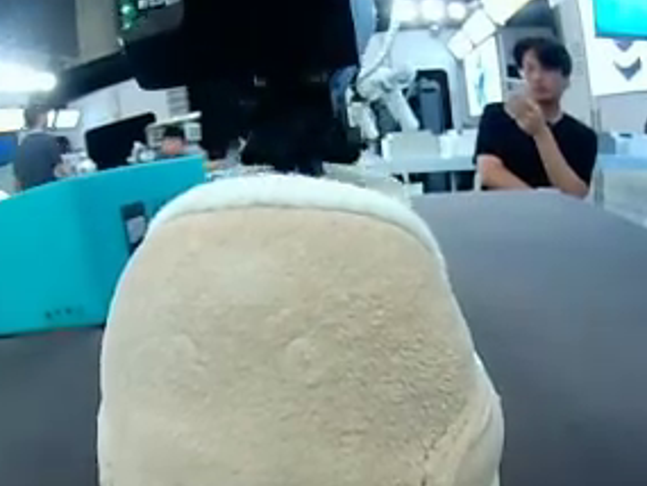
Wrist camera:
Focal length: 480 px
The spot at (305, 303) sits 7.0 cm from the camera.
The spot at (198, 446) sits 6.4 cm from the camera.
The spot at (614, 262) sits 42.4 cm from the camera.
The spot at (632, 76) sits 359.3 cm from the camera.
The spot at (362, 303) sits 7.1 cm from the camera.
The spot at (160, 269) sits 7.5 cm from the camera.
